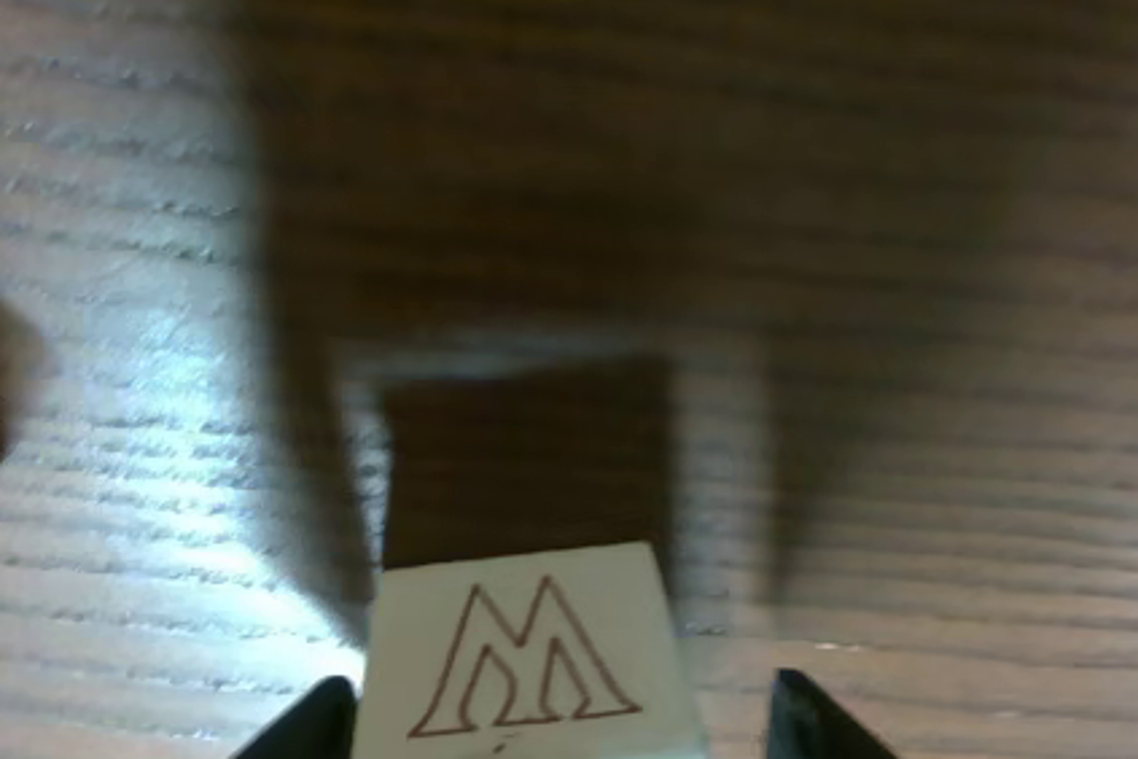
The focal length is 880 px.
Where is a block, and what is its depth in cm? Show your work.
Pixel: (531, 744)
Edge pixels: (355, 737), (702, 728)
Span in the image = sqrt((702 - 355)^2 + (737 - 728)^2) = 347 px
Actual span: about 3.1 cm
Depth = focal length * actual span / span in the image = 880 * 3.1 / 347 = 7.9 cm
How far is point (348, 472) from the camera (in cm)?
9.3
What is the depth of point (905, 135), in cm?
8.0
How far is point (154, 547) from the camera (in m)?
0.096
